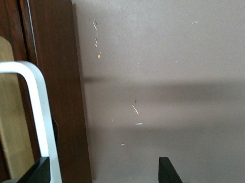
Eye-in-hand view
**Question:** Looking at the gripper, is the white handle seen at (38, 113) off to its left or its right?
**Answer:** left

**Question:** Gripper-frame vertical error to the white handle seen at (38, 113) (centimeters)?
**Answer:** up by 4.8

